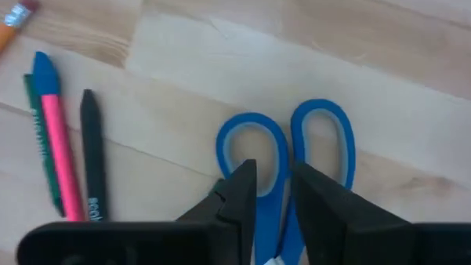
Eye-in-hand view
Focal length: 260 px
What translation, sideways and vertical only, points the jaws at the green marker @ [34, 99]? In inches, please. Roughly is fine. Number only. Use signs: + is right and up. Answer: (-5, 1)
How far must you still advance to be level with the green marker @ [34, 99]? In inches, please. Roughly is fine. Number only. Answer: 2
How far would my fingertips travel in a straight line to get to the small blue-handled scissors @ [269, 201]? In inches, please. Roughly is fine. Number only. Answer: 2
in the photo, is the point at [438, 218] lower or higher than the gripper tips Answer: lower
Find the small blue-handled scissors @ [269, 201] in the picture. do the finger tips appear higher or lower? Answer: higher
